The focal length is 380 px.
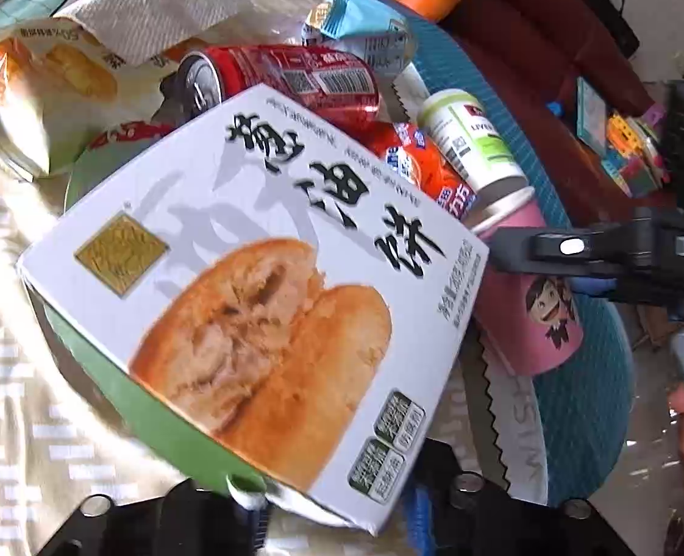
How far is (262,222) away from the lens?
9.1 centimetres

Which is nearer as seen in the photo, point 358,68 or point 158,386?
point 158,386

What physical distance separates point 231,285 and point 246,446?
3.5cm

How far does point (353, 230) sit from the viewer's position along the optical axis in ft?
0.338

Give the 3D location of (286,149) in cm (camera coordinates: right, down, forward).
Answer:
(-1.6, -3.9, 10.7)

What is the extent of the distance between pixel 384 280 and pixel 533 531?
7.3 cm

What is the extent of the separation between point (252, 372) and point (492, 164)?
217 millimetres

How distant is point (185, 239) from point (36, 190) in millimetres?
100

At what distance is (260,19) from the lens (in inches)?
10.87

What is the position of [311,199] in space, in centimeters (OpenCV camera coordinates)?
(-0.8, -2.2, 10.2)

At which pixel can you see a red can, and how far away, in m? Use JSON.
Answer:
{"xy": [285, 77], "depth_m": 0.151}

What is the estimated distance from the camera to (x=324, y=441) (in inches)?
2.88

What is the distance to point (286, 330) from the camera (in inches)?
3.21

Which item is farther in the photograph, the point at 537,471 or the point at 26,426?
the point at 537,471

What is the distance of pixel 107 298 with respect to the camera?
0.067 m

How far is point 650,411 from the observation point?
1.550 m

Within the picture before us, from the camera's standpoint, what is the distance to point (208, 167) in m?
0.092

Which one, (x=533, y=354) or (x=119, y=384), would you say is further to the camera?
(x=533, y=354)
